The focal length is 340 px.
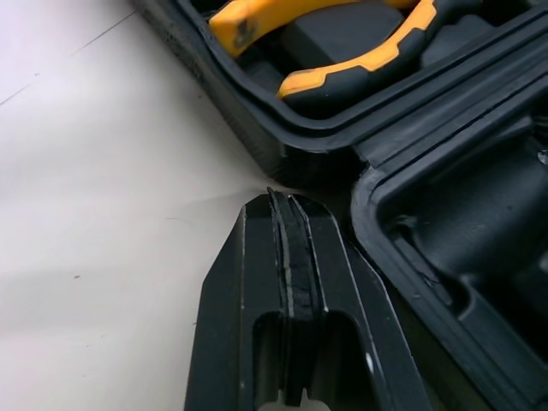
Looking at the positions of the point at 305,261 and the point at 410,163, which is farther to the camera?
the point at 410,163

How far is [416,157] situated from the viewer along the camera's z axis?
0.296 feet

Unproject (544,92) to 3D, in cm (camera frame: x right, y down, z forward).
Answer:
(8.6, -3.6, 10.6)

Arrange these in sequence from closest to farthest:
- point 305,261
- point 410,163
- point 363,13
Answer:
point 305,261, point 410,163, point 363,13

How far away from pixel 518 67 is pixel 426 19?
3.5 cm

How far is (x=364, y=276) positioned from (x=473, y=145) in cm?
6.3

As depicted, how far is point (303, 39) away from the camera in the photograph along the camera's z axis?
4.77 inches

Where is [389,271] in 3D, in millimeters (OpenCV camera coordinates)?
(24, 14, 69)

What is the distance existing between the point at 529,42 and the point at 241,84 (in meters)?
0.104

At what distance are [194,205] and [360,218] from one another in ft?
0.183

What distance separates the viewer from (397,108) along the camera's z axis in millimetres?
97

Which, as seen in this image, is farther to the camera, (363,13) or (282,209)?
(363,13)

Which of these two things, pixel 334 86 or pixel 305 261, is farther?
pixel 334 86

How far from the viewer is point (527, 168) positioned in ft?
0.362

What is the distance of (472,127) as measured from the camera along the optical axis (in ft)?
0.320

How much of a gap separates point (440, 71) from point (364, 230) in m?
0.066

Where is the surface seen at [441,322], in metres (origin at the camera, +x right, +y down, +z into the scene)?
(0.033, 0.023, 0.066)

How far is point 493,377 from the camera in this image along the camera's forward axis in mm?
64

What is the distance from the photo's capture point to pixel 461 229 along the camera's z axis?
0.331 feet

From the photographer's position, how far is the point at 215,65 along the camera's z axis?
105mm

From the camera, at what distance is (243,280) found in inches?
2.32

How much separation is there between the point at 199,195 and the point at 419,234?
0.227 ft

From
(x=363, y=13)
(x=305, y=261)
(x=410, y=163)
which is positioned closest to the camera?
(x=305, y=261)
